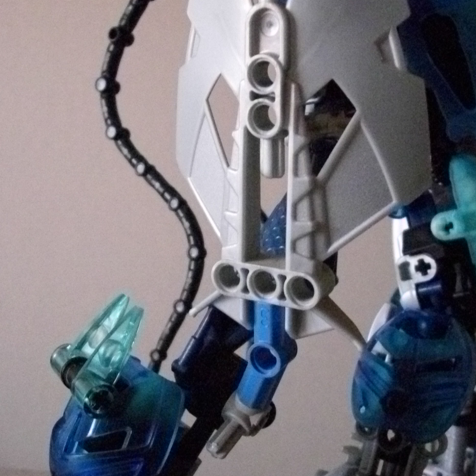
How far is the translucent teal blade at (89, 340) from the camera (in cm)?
16.7
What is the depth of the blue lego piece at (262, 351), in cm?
14.2
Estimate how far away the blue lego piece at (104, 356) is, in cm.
15.4
